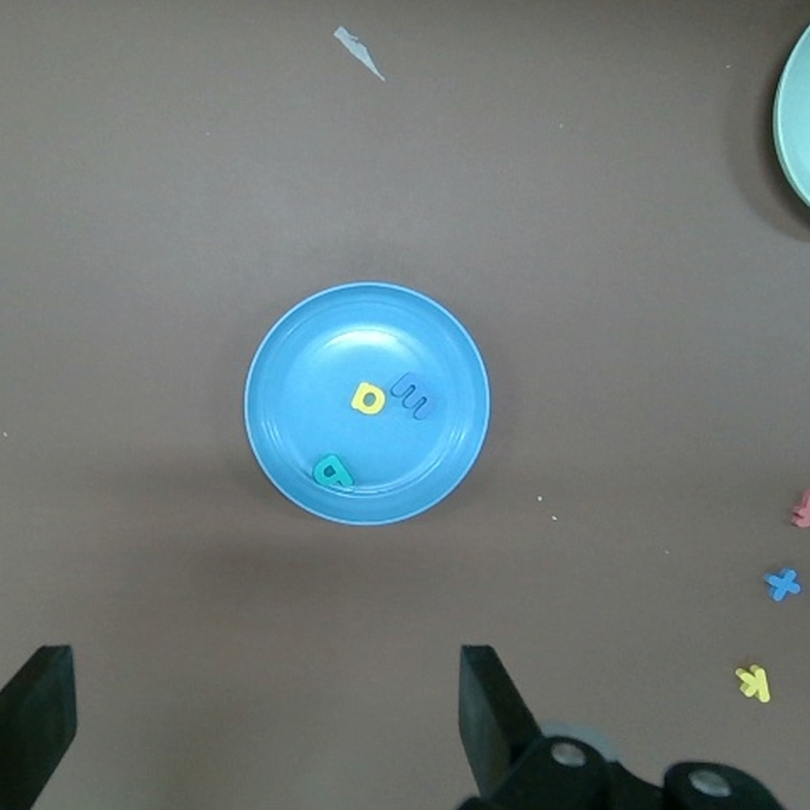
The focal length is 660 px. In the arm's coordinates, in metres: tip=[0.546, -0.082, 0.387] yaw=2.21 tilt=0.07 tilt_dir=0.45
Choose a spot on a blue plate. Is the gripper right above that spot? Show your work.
Blue plate: at (367, 454)
Going straight down, the gripper lands at: (304, 414)
Gap right in the picture ~ 0.052 m
Gap up in the picture ~ -0.035 m
Picture right, in the arm's axes = (cos(yaw), sin(yaw)) = (cos(2.21), sin(2.21)) = (-0.597, 0.803)
Picture up, in the arm's axes = (-sin(yaw), cos(yaw)) = (-0.803, -0.597)
Move = gap right * picture right + gap up * picture up = 0.052 * (-0.597, 0.803) + (-0.035) * (-0.803, -0.597) = (-0.003, 0.063) m
Goal = tip + move = (0.546, -0.082) + (-0.003, 0.063) = (0.543, -0.019) m
Distance to move = sqrt((-0.003)**2 + 0.063**2) = 0.063 m
Lined up (within 0.02 m)? 0.063 >= 0.02, so no
